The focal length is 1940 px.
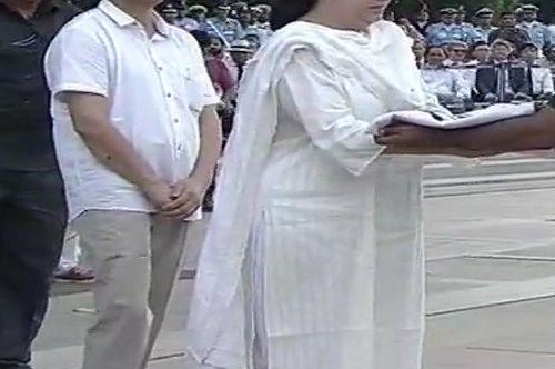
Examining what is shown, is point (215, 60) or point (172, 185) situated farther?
point (215, 60)

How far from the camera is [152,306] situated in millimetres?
6963

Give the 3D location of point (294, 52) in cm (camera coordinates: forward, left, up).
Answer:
(606, -5, 41)

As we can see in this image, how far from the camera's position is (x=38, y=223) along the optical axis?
7802mm

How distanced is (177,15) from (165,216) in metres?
18.5

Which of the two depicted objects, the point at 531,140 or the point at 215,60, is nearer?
the point at 531,140

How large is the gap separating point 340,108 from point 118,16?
107 centimetres

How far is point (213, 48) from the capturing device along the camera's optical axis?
20057mm

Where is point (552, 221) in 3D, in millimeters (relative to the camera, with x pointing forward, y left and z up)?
(17574, -2502, -339)

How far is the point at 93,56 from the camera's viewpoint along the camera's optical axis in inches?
260

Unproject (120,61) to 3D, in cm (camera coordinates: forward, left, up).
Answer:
(664, 54, 42)

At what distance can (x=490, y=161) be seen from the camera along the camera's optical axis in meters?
23.6

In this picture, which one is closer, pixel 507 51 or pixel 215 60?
pixel 215 60

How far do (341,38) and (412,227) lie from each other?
0.67 m

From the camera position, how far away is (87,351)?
22.2ft

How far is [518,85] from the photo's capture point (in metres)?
27.3

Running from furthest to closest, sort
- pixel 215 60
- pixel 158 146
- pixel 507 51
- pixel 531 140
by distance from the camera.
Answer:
pixel 507 51
pixel 215 60
pixel 158 146
pixel 531 140

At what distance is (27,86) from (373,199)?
6.45 ft

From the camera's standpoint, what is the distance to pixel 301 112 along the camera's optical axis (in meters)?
6.05

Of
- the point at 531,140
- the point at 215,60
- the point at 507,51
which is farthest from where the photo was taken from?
the point at 507,51

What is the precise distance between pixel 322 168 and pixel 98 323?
1086 mm

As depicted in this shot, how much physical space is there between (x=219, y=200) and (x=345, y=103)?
51 centimetres

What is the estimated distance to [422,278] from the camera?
634 cm
